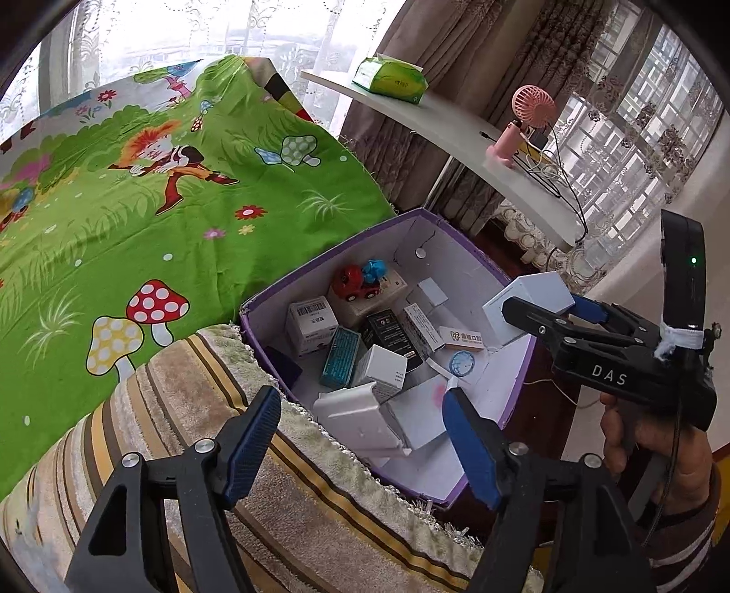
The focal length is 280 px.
Relative to the camera, the point at (355, 480) sits at a depth of 13.1 centimeters.
Relative to the camera, the point at (128, 276) sits at a depth of 20.3 centimeters.
Relative to the camera, the point at (259, 410) sits at a depth of 8.6 centimeters.
Relative to the camera, the point at (240, 93) sits at a depth of 31.6 centimeters.
Relative to the camera, the point at (251, 460) sits at a depth of 7.1 centimeters.
Relative to the camera, the point at (289, 382) sits at a depth of 28.3 centimeters.
In camera coordinates, the point at (423, 80) has a depth of 45.2 centimeters.
In the real scene, the point at (289, 382) and the point at (251, 460) are separated by 21.8 centimeters, point to point.
